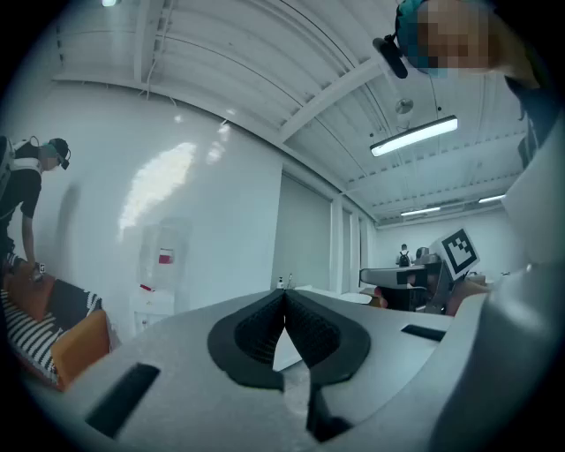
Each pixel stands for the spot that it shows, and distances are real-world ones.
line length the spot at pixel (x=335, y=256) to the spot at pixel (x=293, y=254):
1.13 metres
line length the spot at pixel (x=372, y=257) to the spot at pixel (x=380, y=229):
1.23 metres
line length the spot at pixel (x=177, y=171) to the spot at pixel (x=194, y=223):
0.53 metres
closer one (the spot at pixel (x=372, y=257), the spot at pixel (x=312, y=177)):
the spot at pixel (x=312, y=177)
